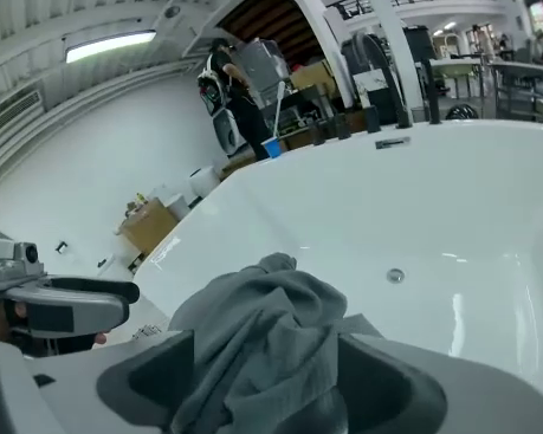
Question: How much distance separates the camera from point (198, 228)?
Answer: 27.4 inches

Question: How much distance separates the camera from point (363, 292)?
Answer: 23.2 inches

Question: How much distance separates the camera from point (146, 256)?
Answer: 95.6 inches

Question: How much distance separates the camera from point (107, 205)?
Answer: 82.6 inches

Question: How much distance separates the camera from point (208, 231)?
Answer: 28.2 inches

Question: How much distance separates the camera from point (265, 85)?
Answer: 108.0 inches

